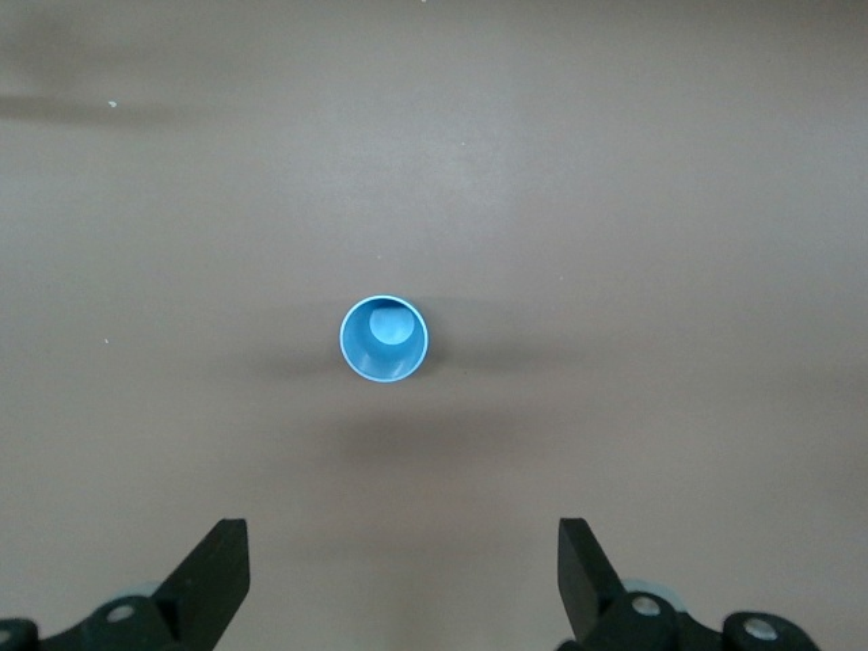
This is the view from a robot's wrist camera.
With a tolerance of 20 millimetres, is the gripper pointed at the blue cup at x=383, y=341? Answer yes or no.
No
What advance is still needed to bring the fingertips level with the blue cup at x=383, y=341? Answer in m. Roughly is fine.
0.42 metres
